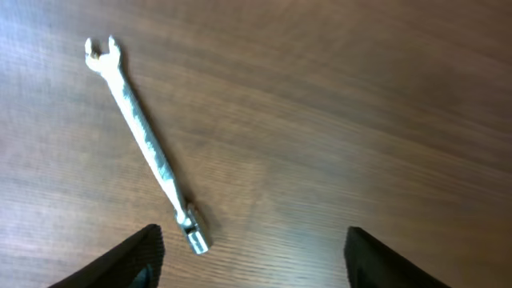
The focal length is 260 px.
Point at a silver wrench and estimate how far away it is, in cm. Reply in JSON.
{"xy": [104, 63], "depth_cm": 15.8}
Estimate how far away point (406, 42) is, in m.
0.182
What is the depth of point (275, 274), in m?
0.207
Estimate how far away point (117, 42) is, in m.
0.157
